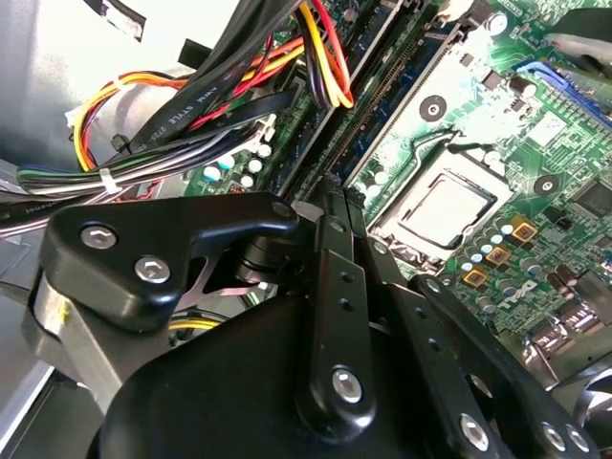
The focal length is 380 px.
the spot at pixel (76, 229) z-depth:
7 centimetres
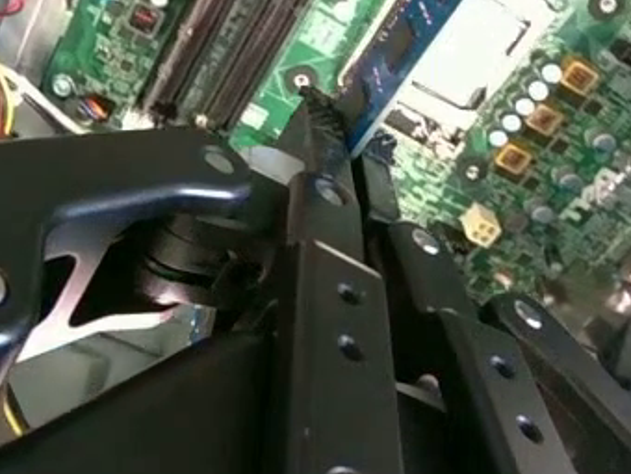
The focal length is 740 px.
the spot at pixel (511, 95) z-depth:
26 centimetres
